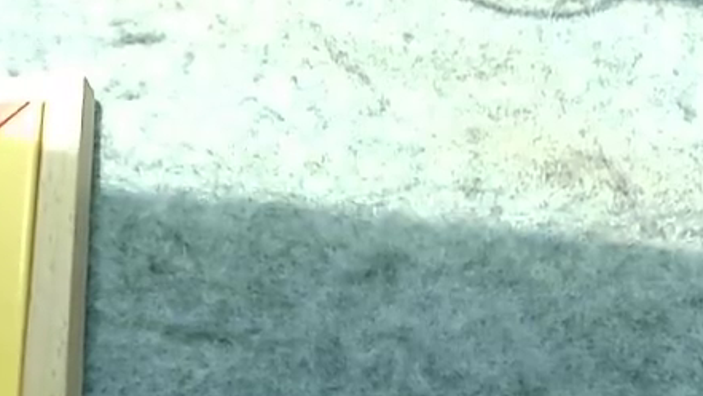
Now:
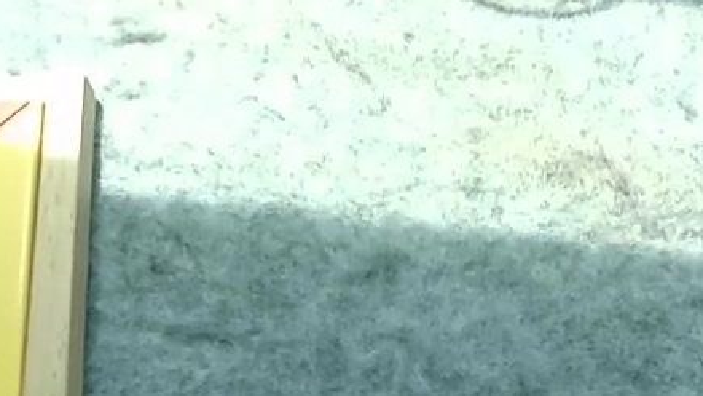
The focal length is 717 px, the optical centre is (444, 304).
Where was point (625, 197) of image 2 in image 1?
[624, 196]
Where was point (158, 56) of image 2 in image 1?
[157, 57]
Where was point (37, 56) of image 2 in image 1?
[37, 57]
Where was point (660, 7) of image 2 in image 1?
[659, 7]
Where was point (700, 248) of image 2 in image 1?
[699, 247]
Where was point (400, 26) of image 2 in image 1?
[400, 27]
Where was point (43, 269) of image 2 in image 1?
[43, 268]
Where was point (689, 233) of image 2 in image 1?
[688, 233]
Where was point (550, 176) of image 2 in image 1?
[549, 176]
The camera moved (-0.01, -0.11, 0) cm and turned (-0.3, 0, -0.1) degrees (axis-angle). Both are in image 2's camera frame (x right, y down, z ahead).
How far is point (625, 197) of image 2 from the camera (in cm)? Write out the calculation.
Match in image 1: (624, 196)
Lens distortion: small
Without the rotation = (624, 196) rotated by (0.3, 0, 0.1) degrees = (624, 192)
Parallax in y = 192 − 197 = -5 px, too small to triangulate
Estimated depth ≈ 19.6 cm
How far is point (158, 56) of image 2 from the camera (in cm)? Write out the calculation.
Match in image 1: (157, 57)
Lens distortion: small
Without the rotation = (157, 57) rotated by (0.3, 0, 0.1) degrees = (157, 52)
Parallax in y = 52 − 56 = -4 px, too small to triangulate
Estimated depth ≈ 21.0 cm
